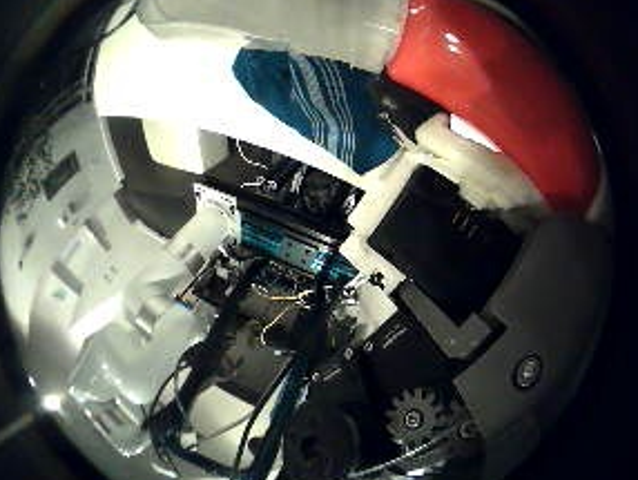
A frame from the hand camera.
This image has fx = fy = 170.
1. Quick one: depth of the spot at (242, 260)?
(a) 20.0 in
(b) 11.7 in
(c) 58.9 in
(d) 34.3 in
a
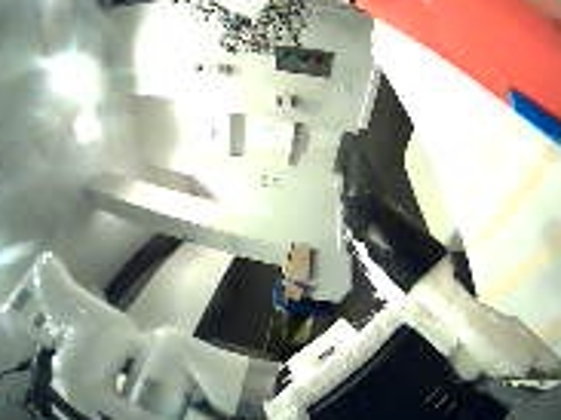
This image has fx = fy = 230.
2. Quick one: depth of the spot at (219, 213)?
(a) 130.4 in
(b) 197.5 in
a
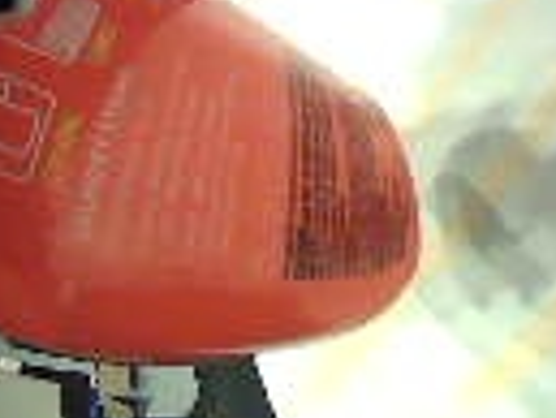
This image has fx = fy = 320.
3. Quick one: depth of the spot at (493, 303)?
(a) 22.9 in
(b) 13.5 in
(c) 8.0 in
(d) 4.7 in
d
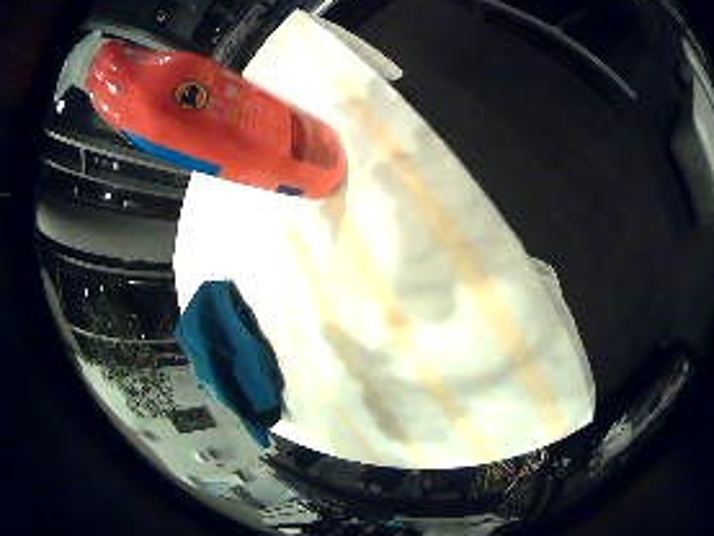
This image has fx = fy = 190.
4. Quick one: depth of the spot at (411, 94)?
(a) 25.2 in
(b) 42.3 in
a
